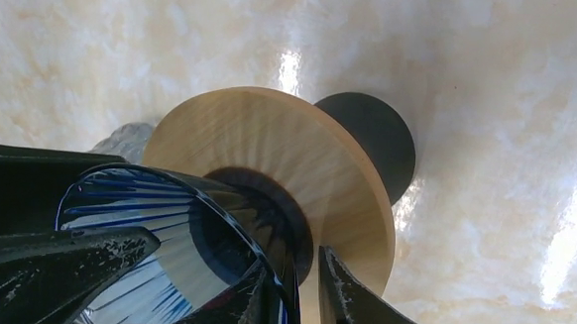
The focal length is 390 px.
Prompt: How far does the TCP still need to travel forward to reach the level of the round wooden stand at (265, 131)? Round it. Write numbers in words.
Response: Three centimetres

Prompt: Figure out whether the round wooden stand at (265, 131) lies left or right of the hand.
Response: Left

